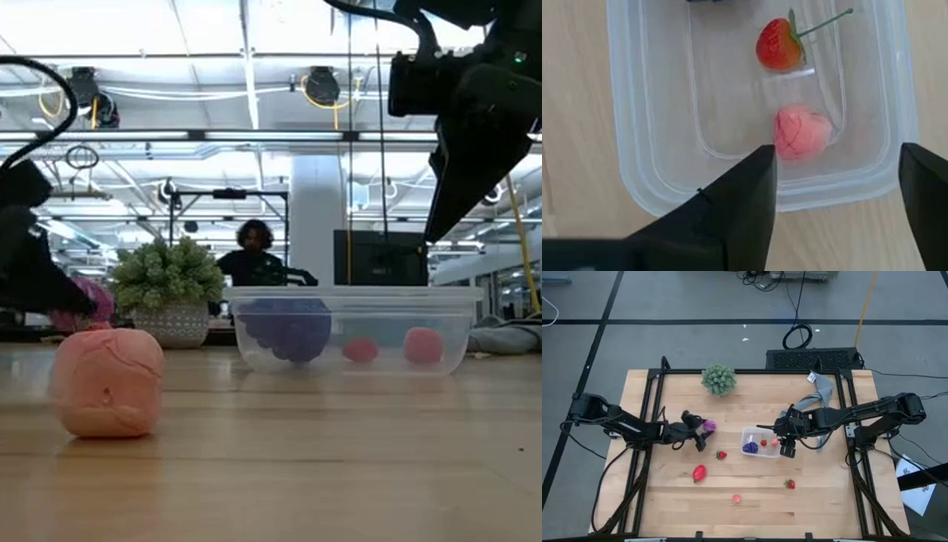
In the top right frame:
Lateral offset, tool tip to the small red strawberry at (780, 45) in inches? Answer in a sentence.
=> The lateral move that lines the hand up with the small red strawberry at (780, 45) is 0.8 in left.
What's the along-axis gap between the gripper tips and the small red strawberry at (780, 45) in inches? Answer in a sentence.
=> Counting only the direction the gripper points, the small red strawberry at (780, 45) is ahead of the jaw tips by 3.6 in.
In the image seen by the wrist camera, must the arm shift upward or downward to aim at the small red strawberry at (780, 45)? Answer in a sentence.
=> As shown by the wrist cam, the gripper reaches the small red strawberry at (780, 45) in aim by moving up.
